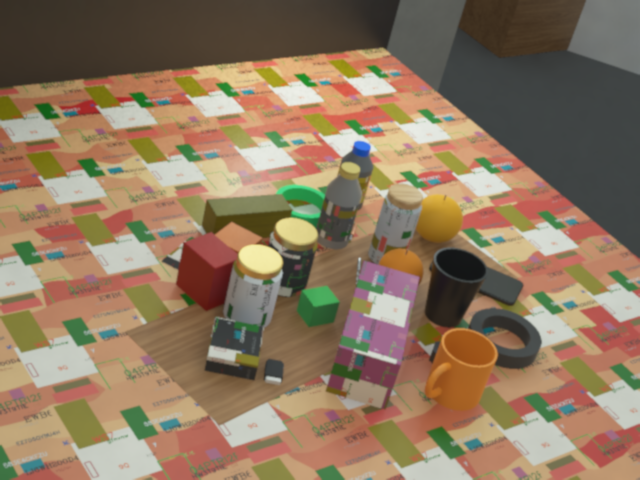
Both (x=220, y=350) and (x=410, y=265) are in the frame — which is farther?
(x=410, y=265)

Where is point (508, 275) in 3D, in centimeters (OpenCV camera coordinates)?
(31.1, 5.9, 188.3)

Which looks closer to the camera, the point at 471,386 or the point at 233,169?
the point at 471,386

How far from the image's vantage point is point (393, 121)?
7.319 feet

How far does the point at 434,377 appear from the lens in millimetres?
1535

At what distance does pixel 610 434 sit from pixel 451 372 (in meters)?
0.26

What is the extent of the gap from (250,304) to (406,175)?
583mm

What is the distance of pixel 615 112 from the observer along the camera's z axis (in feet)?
14.54

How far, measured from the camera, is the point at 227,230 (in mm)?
1717

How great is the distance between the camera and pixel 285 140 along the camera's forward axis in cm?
208.2

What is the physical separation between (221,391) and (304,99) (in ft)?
2.82

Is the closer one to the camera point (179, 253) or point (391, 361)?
point (391, 361)

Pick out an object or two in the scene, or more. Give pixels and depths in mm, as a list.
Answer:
- jar [396, 220]: 1764 mm
- cup [451, 291]: 1682 mm

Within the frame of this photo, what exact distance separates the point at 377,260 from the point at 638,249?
2.05 m

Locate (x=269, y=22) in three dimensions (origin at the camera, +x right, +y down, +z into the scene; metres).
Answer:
(-0.101, -0.434, 2.272)

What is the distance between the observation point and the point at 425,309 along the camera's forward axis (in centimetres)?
174.5

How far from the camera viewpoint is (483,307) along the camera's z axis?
1.80 meters

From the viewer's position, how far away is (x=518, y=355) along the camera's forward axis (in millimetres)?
1676
